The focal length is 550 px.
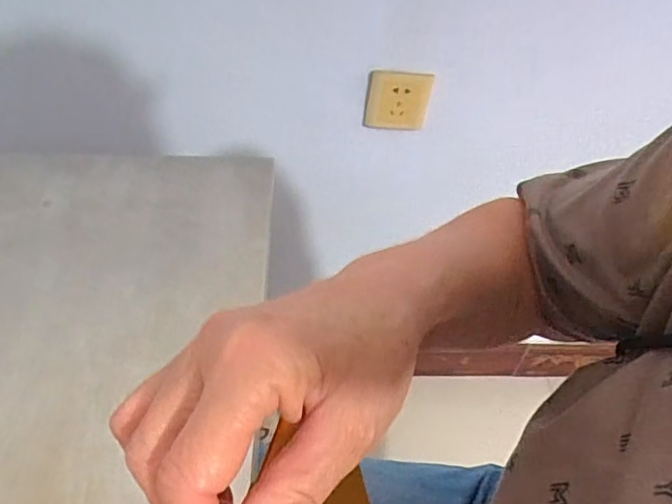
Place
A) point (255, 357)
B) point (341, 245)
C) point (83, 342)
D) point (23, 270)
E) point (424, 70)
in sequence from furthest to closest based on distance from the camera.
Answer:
point (341, 245) > point (424, 70) > point (23, 270) > point (83, 342) > point (255, 357)

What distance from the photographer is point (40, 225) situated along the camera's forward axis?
1.474 ft

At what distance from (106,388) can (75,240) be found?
14.5cm

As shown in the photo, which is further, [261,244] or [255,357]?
[261,244]

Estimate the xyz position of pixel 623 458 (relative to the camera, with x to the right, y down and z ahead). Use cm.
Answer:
(12.7, 9.1, 24.7)

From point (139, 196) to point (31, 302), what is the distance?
0.13 meters

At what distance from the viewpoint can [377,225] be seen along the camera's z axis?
0.99 meters

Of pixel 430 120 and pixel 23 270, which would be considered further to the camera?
pixel 430 120

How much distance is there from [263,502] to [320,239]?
83.2cm

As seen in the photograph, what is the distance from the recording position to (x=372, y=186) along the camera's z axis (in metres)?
0.93

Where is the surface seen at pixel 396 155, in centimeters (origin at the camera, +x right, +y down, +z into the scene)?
(9.5, -15.1, 86.8)

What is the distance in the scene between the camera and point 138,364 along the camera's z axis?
35.8cm

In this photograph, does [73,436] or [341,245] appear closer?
[73,436]

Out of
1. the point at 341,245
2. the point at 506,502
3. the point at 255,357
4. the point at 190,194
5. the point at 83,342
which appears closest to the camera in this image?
the point at 255,357

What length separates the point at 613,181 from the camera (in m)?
0.30

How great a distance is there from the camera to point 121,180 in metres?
0.49

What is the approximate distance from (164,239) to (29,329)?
0.12 meters

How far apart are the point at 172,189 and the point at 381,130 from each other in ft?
1.34

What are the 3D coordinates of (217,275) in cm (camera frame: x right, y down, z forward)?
(-9.1, 1.8, 42.5)

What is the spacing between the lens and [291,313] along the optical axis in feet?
0.66

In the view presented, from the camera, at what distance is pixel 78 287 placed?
1.320 ft

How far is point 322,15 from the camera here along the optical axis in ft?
1.87

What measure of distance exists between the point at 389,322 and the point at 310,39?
0.50 metres
